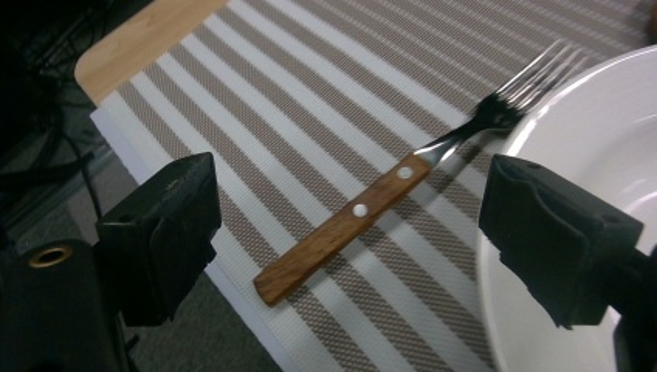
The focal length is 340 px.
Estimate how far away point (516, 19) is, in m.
0.208
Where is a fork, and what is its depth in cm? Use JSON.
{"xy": [501, 110], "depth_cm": 18.1}
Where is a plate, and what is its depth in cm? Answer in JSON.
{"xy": [584, 135], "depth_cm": 14.2}
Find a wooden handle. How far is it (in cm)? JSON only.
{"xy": [284, 275], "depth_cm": 15.0}
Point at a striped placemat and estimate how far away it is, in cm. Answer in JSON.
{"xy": [307, 87], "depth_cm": 21.3}
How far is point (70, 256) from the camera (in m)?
0.063
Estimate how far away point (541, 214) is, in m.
0.077
